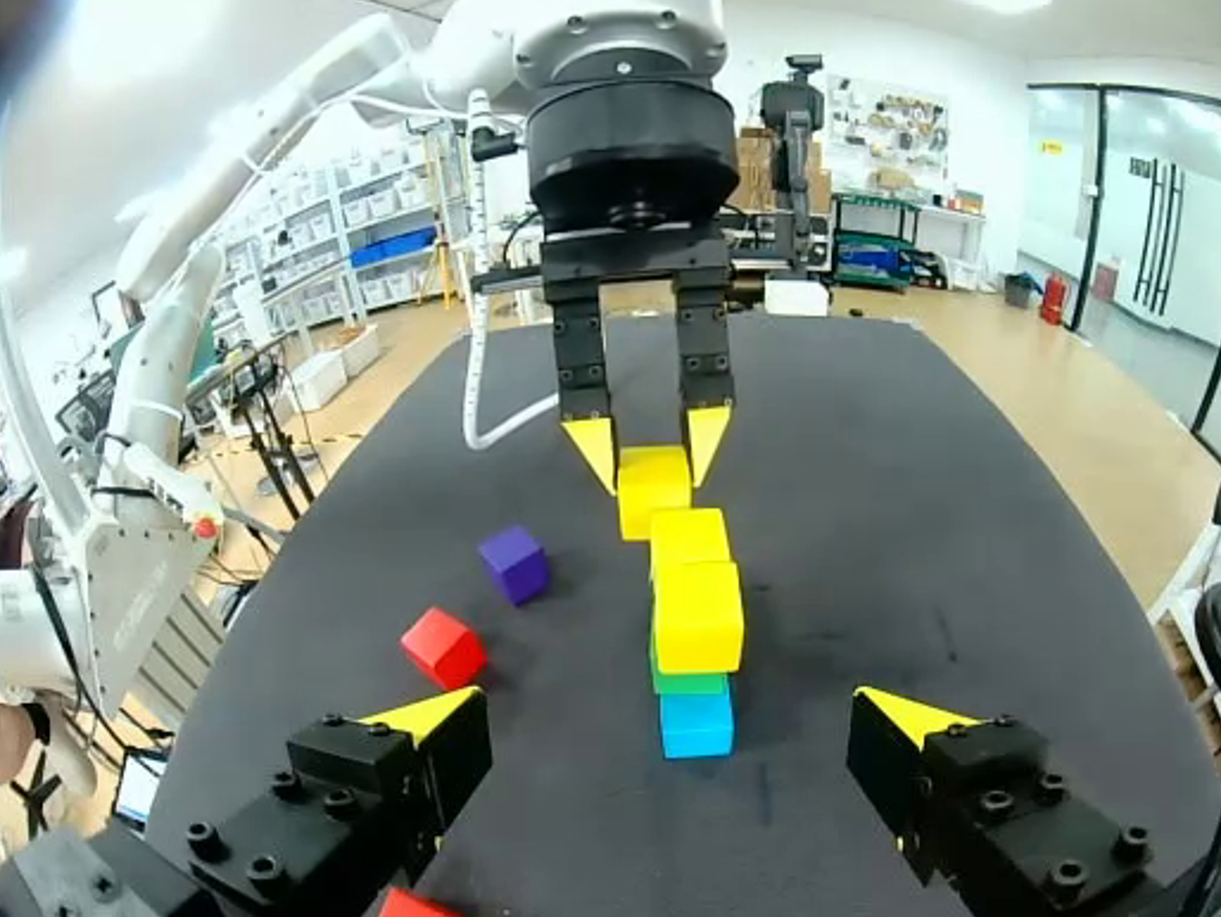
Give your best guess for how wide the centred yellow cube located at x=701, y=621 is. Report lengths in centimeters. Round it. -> Something like 3 cm.
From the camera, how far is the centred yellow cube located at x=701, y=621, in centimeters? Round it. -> Roughly 17 cm.
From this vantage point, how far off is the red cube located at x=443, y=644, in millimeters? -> I'd estimate 228 mm.
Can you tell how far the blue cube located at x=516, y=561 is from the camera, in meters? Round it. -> The blue cube located at x=516, y=561 sits about 0.27 m away.
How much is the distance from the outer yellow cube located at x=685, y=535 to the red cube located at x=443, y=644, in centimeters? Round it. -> Somewhere around 14 cm.
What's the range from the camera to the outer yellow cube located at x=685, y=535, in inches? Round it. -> Looks like 8 in.
